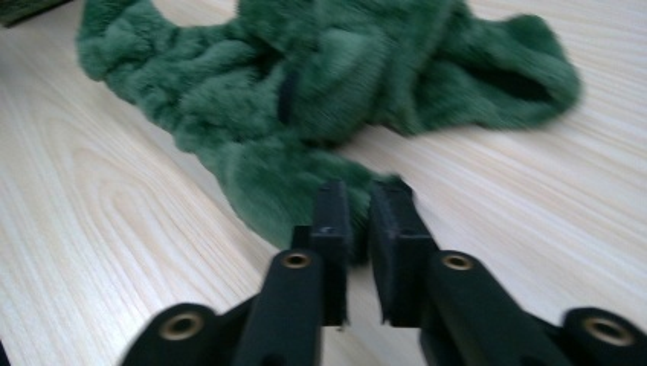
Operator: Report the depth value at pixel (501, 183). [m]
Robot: Approximately 0.166 meters.
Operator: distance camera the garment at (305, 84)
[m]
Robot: Roughly 0.159 meters from the viewpoint.
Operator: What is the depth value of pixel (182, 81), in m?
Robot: It's roughly 0.181 meters from the lens.
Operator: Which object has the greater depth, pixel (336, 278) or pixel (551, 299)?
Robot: Pixel (551, 299), it's more distant.
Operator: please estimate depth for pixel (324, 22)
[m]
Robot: That's 0.166 meters.
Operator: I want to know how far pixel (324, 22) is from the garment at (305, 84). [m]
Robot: 0.036 meters or so.
